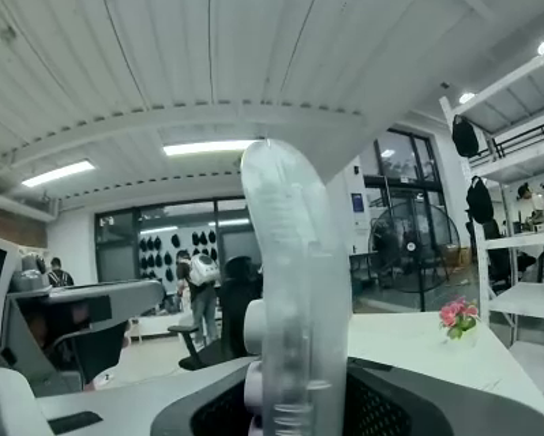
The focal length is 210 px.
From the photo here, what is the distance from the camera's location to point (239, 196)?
4353 mm

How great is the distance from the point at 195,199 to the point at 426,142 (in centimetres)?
736.8

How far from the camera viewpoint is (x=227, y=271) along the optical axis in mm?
1258

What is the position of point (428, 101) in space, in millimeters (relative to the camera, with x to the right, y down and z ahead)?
(4243, -3550, 4616)

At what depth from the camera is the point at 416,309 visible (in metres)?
1.94

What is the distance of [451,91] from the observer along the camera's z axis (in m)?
4.02

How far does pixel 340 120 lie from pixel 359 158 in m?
2.70

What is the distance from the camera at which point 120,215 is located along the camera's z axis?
3.92 m

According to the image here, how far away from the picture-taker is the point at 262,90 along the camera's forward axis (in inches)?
83.92

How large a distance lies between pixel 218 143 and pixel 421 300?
262.1 cm

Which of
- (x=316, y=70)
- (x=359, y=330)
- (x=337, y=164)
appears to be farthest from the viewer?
(x=337, y=164)

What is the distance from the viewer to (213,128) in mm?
2686

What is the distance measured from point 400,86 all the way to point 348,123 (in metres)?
0.79

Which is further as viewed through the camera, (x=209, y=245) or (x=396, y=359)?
(x=209, y=245)

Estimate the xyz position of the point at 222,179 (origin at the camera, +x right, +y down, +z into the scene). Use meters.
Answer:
(-0.963, -0.769, 4.099)

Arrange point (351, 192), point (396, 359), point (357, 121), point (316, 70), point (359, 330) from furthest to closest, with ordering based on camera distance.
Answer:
point (351, 192)
point (357, 121)
point (316, 70)
point (359, 330)
point (396, 359)

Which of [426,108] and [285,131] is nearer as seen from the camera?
[285,131]

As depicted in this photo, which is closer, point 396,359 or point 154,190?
point 396,359

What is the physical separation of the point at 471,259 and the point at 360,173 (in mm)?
4095

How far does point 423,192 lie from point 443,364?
659.5cm

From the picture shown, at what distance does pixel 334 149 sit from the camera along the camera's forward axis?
11.210 ft

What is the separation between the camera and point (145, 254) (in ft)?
12.47

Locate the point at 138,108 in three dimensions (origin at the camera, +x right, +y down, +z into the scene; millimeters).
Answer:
(-1474, -1235, 2051)
